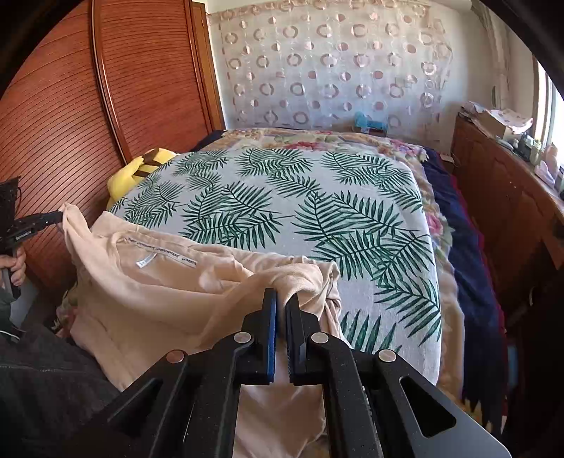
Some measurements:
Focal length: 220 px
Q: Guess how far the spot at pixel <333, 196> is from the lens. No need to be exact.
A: Estimated at 30 cm.
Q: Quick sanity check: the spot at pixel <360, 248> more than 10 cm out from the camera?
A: yes
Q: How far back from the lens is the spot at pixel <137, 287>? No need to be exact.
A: Its depth is about 14 cm.
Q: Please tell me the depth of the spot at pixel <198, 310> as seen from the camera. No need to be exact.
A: Roughly 12 cm.
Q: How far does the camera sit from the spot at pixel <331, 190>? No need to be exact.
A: Somewhere near 31 cm.
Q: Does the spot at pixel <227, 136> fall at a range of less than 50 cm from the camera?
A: no
